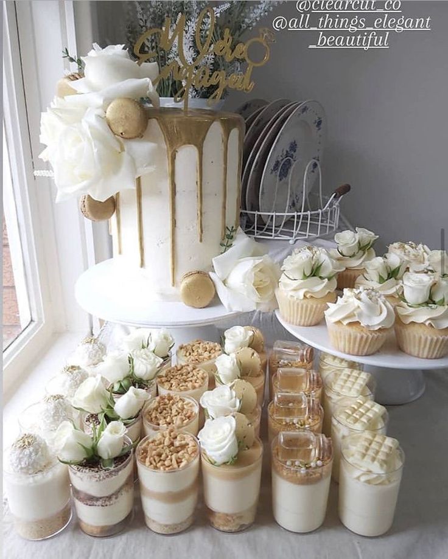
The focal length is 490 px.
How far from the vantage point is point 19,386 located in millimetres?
982

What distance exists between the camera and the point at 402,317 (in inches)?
29.1

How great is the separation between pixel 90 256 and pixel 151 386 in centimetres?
54

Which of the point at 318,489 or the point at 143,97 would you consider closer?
the point at 318,489

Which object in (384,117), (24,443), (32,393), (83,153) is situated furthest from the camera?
(384,117)

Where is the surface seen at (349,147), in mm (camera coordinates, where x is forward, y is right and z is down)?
(1519, 392, -412)

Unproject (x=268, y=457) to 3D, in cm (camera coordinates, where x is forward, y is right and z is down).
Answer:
(74, 7, 27)

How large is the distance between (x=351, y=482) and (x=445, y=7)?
1.37 metres

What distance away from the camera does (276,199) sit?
1186 millimetres

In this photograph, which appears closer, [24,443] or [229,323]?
[24,443]

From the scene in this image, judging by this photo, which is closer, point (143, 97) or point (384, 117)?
point (143, 97)

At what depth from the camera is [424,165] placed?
5.02 feet

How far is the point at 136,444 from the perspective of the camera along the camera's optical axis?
645mm

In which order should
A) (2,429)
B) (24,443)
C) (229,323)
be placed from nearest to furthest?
(2,429), (24,443), (229,323)

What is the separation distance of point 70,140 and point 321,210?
24.8 inches

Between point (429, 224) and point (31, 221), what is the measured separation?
1.22 meters

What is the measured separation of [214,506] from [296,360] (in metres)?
0.29

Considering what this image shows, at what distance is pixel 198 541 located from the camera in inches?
24.4

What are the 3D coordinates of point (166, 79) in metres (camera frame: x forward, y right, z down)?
(0.94, -0.11, -0.39)

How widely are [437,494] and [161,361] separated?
1.47 ft

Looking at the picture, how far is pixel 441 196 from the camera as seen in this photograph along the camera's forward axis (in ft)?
5.13

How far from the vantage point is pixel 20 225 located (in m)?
1.07

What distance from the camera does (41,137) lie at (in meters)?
0.79
